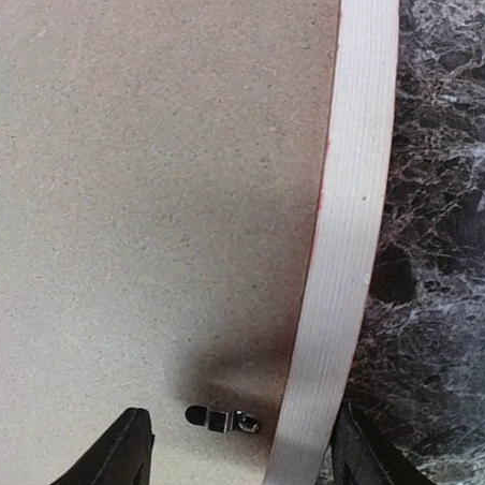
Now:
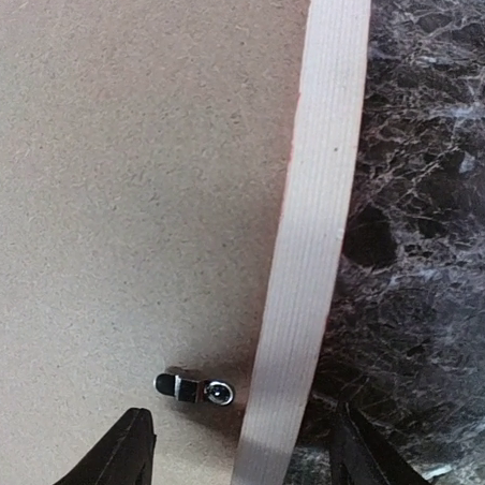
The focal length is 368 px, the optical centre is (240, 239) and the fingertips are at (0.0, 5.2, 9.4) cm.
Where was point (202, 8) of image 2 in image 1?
[228, 46]
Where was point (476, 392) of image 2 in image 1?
out of view
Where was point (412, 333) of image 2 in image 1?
[429, 363]
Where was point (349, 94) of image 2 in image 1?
[377, 143]
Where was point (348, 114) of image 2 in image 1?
[376, 163]
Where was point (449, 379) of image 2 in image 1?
[463, 404]
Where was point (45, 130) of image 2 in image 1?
[70, 165]
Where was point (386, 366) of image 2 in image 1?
[405, 394]
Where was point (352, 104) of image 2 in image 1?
[380, 153]
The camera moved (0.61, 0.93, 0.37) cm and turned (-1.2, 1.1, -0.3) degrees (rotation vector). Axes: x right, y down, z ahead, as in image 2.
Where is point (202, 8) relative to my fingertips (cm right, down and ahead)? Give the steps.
Match in image 1: (228, 46)
Lens distortion: too large to triangulate
Depth by eye ≈ 9.4 cm
Right of the camera ≈ -1.1 cm
Down from the camera ≈ -6.9 cm
From the fingertips = (right, down, depth) − fingertips = (-1.1, -6.9, 9.4) − (0.0, 5.2, 9.4) = (-1.1, -12.1, 0.0) cm
Would closing now pinch that exact spot? no
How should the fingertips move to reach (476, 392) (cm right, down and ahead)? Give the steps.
Match in image 1: out of view, so can't triangulate
Depth by eye ≈ 9.4 cm
Right of the camera ≈ 7.6 cm
Down from the camera ≈ 4.9 cm
From the fingertips = (right, down, depth) − fingertips = (7.6, 4.9, 9.4) − (0.0, 5.2, 9.4) = (7.6, -0.3, 0.0) cm
Would closing now pinch that exact spot? no
